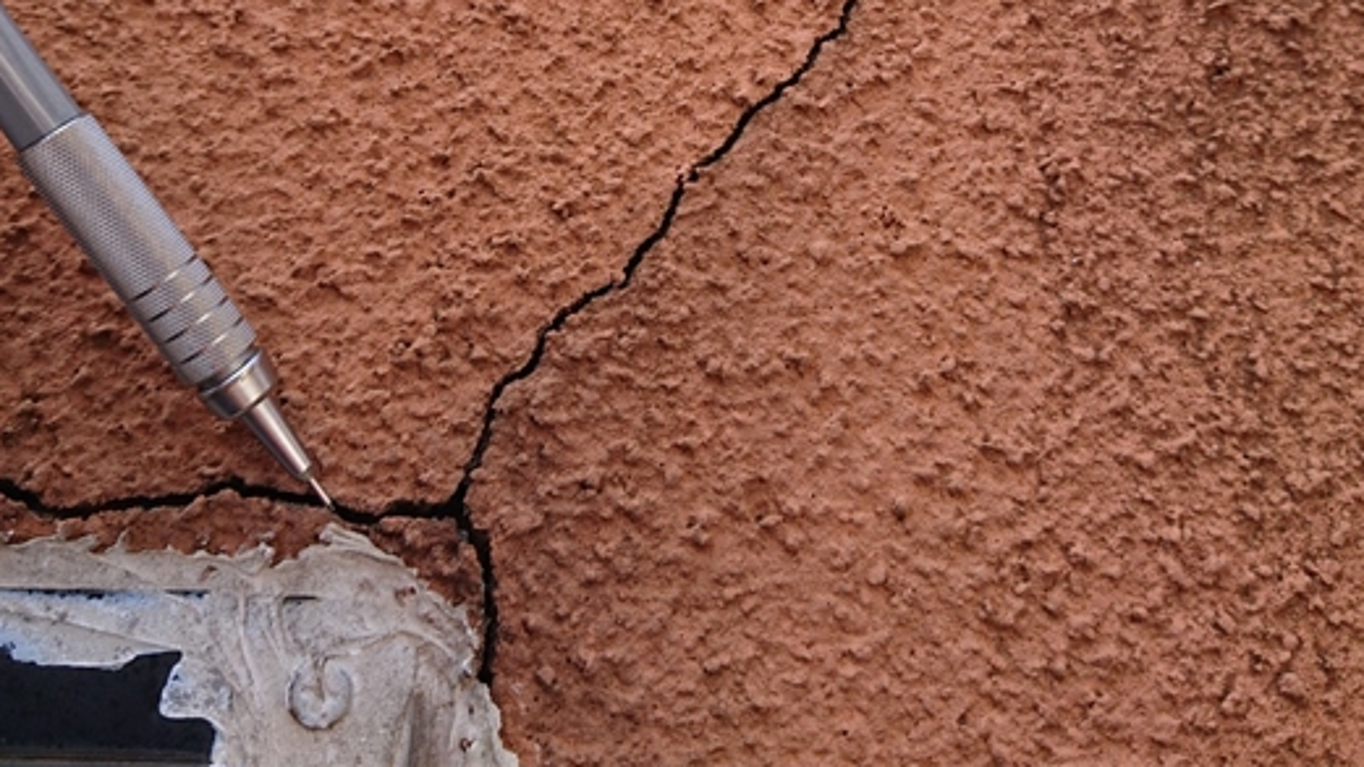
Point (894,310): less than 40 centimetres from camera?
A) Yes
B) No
A) Yes
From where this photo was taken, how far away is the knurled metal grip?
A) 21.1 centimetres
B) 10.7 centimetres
A) 21.1 centimetres
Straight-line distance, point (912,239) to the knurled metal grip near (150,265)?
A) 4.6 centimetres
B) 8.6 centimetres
B) 8.6 centimetres
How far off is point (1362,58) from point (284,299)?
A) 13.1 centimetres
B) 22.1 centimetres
A) 13.1 centimetres
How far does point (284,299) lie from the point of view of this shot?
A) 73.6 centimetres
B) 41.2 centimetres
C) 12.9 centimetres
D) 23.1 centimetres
D) 23.1 centimetres
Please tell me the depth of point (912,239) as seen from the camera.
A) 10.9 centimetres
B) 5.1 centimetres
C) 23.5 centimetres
C) 23.5 centimetres
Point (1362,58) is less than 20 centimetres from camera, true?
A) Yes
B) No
B) No
